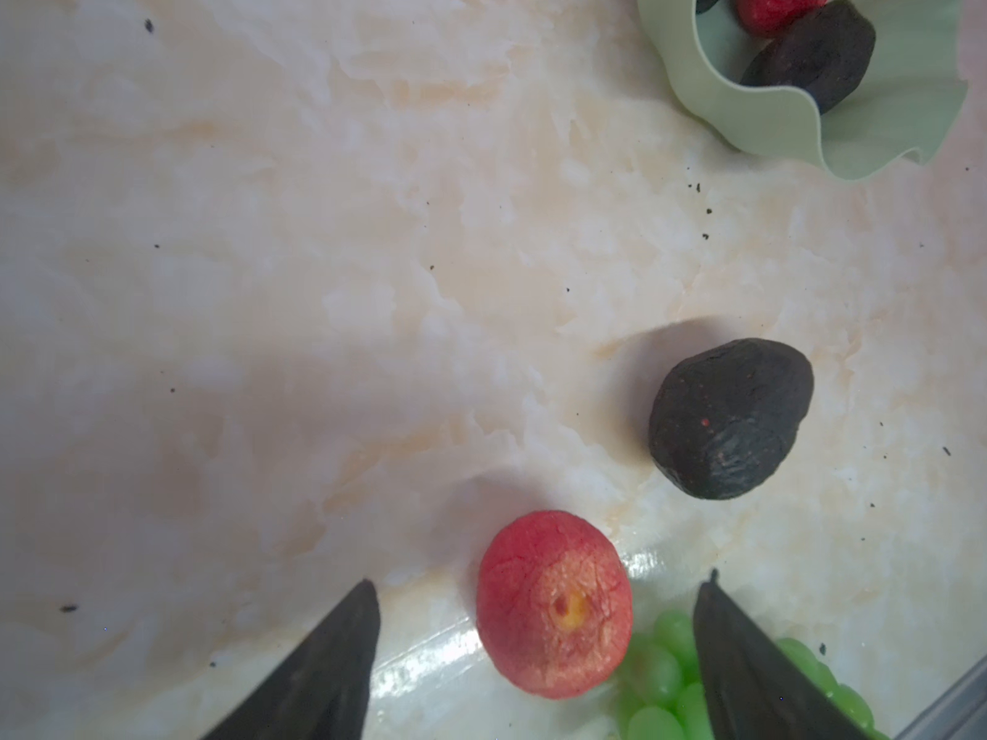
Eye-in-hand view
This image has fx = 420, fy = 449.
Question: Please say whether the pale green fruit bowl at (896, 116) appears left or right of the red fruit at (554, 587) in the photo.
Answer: Right

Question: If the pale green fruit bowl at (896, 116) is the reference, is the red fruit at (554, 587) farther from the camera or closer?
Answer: Closer

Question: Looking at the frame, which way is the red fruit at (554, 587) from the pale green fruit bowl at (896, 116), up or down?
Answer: Down

